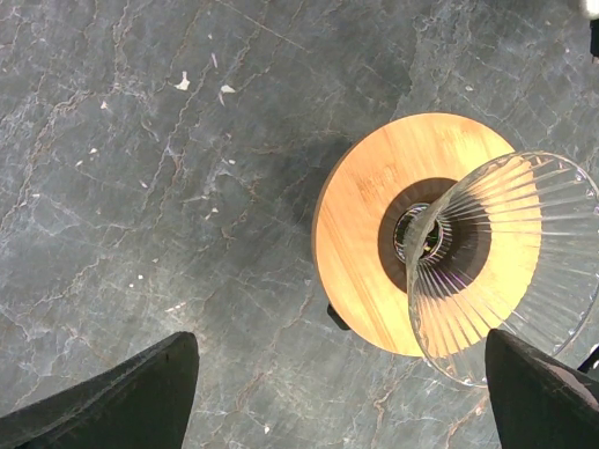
the dripper at 495,266 horizontal offset from tool tip ... 8cm right.
range to the dripper at 495,266 ... 26cm.
